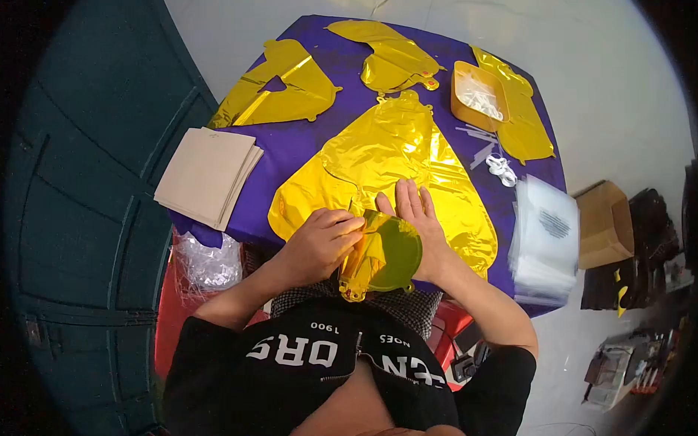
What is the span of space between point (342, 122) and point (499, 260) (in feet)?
1.314

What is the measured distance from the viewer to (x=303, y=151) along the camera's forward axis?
0.403 m

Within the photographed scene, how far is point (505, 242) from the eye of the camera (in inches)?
13.96

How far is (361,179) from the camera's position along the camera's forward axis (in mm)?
387

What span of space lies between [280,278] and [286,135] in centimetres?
27.6

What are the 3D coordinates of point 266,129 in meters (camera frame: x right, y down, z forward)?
(-0.170, -0.181, 0.422)

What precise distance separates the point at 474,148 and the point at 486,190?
97 millimetres

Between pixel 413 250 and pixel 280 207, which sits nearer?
pixel 413 250

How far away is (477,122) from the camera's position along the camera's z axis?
15.91 inches

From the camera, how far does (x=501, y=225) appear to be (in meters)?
0.363

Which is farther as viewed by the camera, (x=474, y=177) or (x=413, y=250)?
(x=474, y=177)

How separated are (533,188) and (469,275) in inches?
11.28

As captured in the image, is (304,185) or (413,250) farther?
(304,185)

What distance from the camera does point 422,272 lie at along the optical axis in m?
0.296

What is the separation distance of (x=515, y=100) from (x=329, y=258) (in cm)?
65.7

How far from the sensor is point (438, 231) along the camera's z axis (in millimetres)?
333

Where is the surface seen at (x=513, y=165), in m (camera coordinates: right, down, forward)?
(0.364, -0.116, 0.399)

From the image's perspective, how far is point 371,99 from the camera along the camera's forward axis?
44.3 cm

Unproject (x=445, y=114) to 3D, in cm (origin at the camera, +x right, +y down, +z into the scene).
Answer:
(21.3, -23.0, 43.7)

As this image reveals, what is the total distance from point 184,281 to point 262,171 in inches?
29.80

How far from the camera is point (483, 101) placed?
1.358ft
